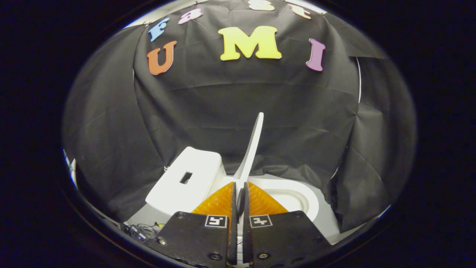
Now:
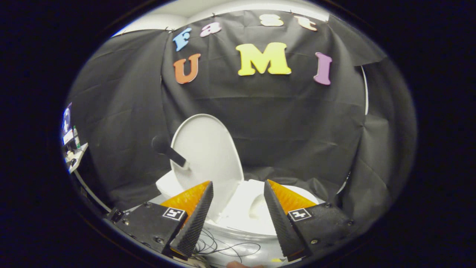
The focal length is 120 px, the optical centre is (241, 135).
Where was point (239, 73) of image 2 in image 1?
[222, 57]
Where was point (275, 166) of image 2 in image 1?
[265, 154]
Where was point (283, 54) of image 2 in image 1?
[273, 38]
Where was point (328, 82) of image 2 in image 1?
[320, 68]
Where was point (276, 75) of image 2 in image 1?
[264, 59]
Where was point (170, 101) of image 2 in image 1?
[146, 95]
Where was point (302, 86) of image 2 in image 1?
[293, 72]
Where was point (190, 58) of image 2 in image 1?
[165, 46]
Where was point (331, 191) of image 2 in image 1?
[324, 178]
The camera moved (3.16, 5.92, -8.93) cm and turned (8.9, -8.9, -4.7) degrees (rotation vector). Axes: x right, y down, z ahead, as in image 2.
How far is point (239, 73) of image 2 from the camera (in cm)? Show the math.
Same point in image 1: (222, 57)
Lens distortion: too large to triangulate
Depth ≈ 82.3 cm
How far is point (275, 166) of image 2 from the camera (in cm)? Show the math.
Same point in image 1: (265, 154)
Lens distortion: too large to triangulate
Depth ≈ 112.9 cm
